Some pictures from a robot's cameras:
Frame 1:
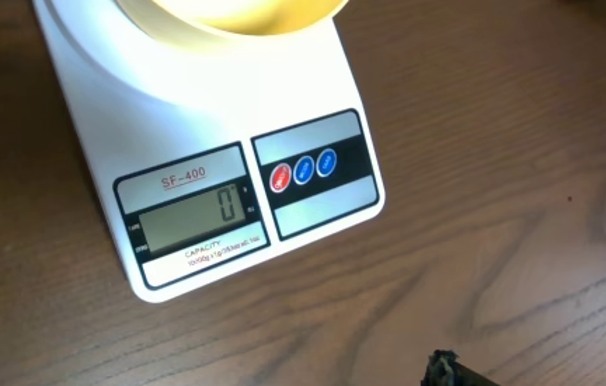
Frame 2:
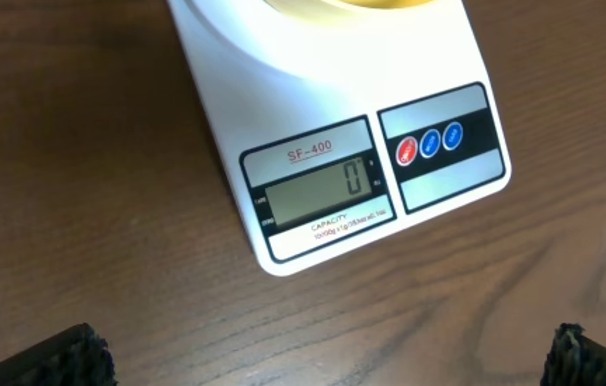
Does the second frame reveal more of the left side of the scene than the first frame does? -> yes
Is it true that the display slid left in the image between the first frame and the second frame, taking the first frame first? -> no
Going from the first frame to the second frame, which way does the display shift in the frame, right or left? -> right
